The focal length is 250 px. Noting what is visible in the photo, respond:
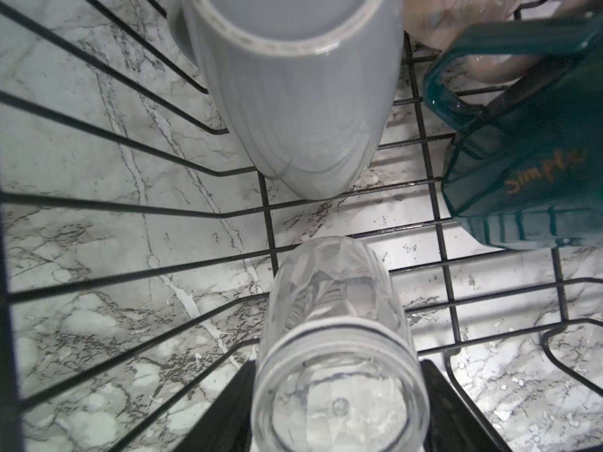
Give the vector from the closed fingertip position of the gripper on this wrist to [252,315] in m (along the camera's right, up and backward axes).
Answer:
(-0.045, -0.006, -0.087)

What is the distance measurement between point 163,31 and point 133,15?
2.2cm

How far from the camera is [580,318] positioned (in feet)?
0.54

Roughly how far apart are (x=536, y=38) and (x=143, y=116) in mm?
222

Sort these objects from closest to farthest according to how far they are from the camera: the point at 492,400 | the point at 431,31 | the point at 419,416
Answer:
the point at 419,416 → the point at 431,31 → the point at 492,400

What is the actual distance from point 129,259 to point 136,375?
0.242 feet

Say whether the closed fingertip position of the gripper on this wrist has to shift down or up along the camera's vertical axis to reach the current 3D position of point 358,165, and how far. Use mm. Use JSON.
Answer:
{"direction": "up", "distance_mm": 81}

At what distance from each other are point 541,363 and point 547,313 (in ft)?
0.11

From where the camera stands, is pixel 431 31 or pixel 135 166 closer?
pixel 431 31

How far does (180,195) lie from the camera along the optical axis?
0.19 m

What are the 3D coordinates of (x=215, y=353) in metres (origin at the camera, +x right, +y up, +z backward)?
(-0.058, -0.083, -0.181)

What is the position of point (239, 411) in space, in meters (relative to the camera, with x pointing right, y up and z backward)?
(-0.018, -0.054, -0.080)

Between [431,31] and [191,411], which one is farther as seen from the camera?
[191,411]

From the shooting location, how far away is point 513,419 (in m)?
0.16

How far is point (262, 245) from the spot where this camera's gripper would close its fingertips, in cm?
10.3

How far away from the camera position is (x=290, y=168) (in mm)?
109

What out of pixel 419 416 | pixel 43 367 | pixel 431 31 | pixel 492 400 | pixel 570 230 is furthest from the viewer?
pixel 43 367

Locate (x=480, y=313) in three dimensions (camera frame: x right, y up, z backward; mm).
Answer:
(131, -60, -168)

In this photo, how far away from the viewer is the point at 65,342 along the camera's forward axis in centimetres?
18.8

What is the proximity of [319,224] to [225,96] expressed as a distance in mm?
111

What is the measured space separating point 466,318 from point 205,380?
189 millimetres

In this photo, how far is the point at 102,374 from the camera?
186 mm

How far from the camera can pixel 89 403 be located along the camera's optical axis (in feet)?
0.61

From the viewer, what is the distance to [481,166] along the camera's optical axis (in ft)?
0.39

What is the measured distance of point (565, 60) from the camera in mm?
79

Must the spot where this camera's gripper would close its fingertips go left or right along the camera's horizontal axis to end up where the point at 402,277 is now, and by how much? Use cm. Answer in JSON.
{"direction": "right", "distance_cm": 6.1}

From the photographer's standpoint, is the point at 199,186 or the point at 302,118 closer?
the point at 302,118
